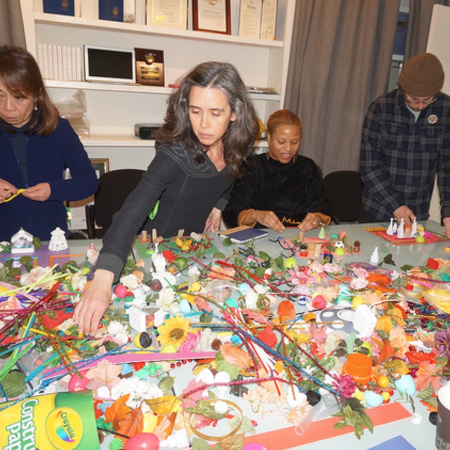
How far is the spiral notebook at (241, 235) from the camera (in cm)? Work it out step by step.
Endpoints: (224, 237), (266, 231)
Real size: about 20.5 cm
Apparent size = sqrt((266 - 224)^2 + (237 - 231)^2) = 42 px
Focal length: about 430 px
Depth = focal length * real size / apparent size = 430 * 20.5 / 42 = 209.9 cm
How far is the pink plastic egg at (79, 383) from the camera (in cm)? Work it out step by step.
Endpoints: (68, 382), (89, 382)
Real size: about 5.0 cm
Apparent size = 89 - 68 = 21 px
Depth = focal length * real size / apparent size = 430 * 5.0 / 21 = 102.4 cm
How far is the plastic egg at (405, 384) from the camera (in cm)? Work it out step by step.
Endpoints: (407, 374), (407, 396)
Real size: about 5.5 cm
Apparent size = 396 - 374 = 22 px
Depth = focal length * real size / apparent size = 430 * 5.5 / 22 = 107.5 cm
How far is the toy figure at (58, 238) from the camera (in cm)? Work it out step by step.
Endpoints: (58, 227), (58, 252)
Real size: about 10.2 cm
Apparent size = 252 - 227 = 25 px
Depth = focal length * real size / apparent size = 430 * 10.2 / 25 = 175.4 cm
